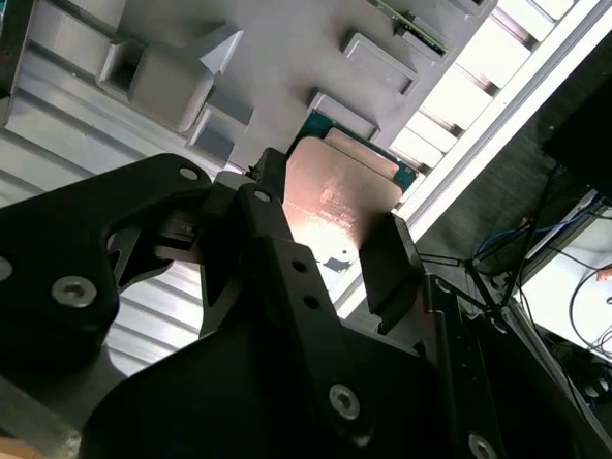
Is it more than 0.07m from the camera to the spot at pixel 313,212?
Yes.
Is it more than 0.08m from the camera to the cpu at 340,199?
Yes.
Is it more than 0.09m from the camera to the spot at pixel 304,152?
Yes.
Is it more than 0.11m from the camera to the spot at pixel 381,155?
Yes.
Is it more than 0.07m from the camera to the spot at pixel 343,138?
Yes.
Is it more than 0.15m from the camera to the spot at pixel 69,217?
No.
